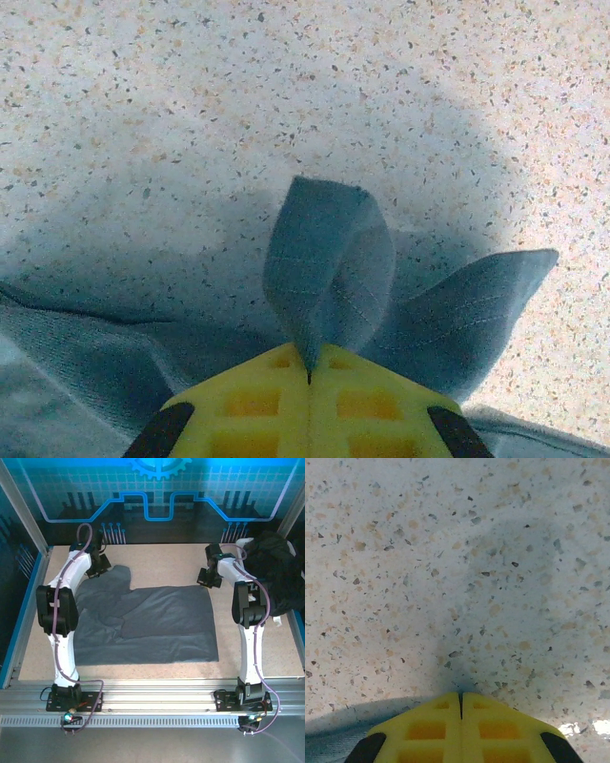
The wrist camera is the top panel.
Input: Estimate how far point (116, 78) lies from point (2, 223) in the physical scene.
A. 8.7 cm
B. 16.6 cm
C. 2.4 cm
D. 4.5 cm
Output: A. 8.7 cm
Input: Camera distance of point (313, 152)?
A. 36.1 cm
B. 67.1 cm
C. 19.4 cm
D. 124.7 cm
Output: C. 19.4 cm
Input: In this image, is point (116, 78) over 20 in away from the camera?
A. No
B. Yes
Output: A. No
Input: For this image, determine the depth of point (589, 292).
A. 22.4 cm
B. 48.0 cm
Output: A. 22.4 cm
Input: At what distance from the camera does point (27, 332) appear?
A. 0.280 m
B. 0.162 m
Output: B. 0.162 m
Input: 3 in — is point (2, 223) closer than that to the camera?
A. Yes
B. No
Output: B. No
